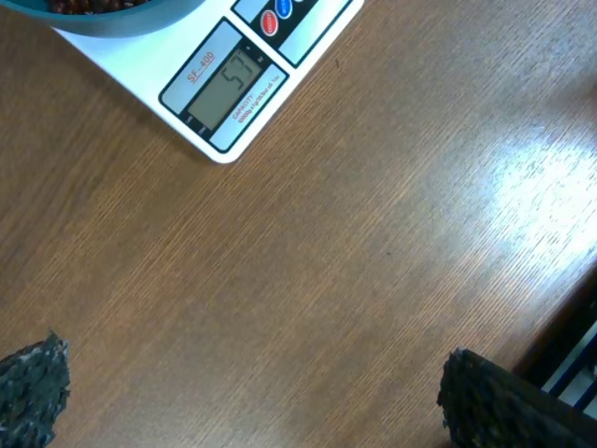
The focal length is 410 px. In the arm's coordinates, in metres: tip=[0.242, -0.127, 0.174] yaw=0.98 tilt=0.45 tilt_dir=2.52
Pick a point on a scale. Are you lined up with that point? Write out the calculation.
Scale: at (213, 70)
Where the gripper would land: (256, 271)
Offset right in the image ≈ -0.030 m
Offset up in the image ≈ 0.131 m
Image right, in the arm's axes = (cos(yaw), sin(yaw)) = (cos(0.98), sin(0.98)) = (0.557, 0.830)
Image up, in the arm's axes = (-sin(yaw), cos(yaw)) = (-0.830, 0.557)
Move = offset right × image right + offset up × image up = -0.030 × (0.557, 0.830) + 0.131 × (-0.830, 0.557) = (-0.125, 0.048) m
New position = tip + move = (0.242, -0.127) + (-0.125, 0.048) = (0.117, -0.079) m
Length of the move = √((-0.125)² + 0.048²) = 0.134 m
Lined up (within 0.02 m)? 0.134 ≥ 0.02, so no
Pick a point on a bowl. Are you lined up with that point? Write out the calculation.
Bowl: at (138, 20)
Where the gripper would land: (256, 271)
Offset right in the image ≈ -0.060 m
Offset up in the image ≈ 0.133 m
Image right, in the arm's axes = (cos(yaw), sin(yaw)) = (cos(0.98), sin(0.98)) = (0.557, 0.830)
Image up, in the arm's axes = (-sin(yaw), cos(yaw)) = (-0.830, 0.557)
Move = offset right × image right + offset up × image up = -0.060 × (0.557, 0.830) + 0.133 × (-0.830, 0.557) = (-0.144, 0.024) m
New position = tip + move = (0.242, -0.127) + (-0.144, 0.024) = (0.098, -0.103) m
Length of the move = √((-0.144)² + 0.024²) = 0.146 m
Lined up (within 0.02 m)? 0.146 ≥ 0.02, so no
